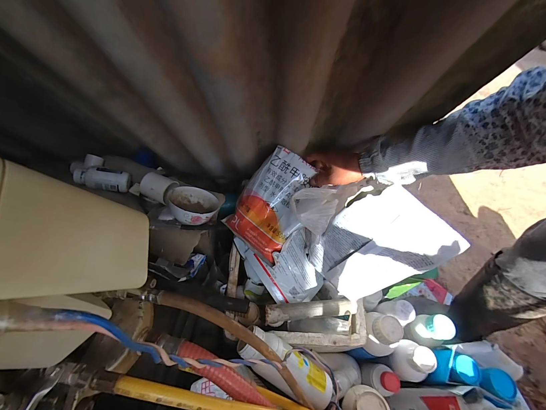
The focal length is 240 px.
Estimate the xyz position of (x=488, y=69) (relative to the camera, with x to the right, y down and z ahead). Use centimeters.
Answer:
(25.2, -15.9, 27.9)

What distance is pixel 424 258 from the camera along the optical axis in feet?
1.166

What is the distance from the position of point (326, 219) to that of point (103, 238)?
35.5 centimetres

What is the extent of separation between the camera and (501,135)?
0.322 metres

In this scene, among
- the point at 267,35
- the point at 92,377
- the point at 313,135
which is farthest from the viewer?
the point at 313,135

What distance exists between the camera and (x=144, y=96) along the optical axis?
43.3 cm

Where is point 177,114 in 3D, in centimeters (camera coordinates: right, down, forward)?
(-19.5, -18.5, 48.6)

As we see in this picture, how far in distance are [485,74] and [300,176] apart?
314mm

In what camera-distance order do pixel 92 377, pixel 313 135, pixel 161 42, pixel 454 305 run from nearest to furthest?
pixel 92 377
pixel 161 42
pixel 313 135
pixel 454 305

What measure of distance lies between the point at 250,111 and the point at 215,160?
30.7 cm

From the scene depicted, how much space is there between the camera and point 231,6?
260 millimetres

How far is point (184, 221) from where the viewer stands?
57.0 cm

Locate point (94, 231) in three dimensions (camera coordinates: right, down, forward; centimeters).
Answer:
(-7.7, 1.1, 10.3)

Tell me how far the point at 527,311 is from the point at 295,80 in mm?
658

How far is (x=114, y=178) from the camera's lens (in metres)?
0.654

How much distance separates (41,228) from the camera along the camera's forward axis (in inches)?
3.21

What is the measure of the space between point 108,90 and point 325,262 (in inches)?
21.10

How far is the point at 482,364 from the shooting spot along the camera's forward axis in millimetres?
586

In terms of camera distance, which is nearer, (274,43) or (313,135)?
(274,43)

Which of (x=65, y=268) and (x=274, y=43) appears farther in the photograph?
(x=274, y=43)

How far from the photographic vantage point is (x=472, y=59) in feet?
0.914

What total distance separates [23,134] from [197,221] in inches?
21.91

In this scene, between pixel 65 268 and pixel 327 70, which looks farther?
pixel 327 70
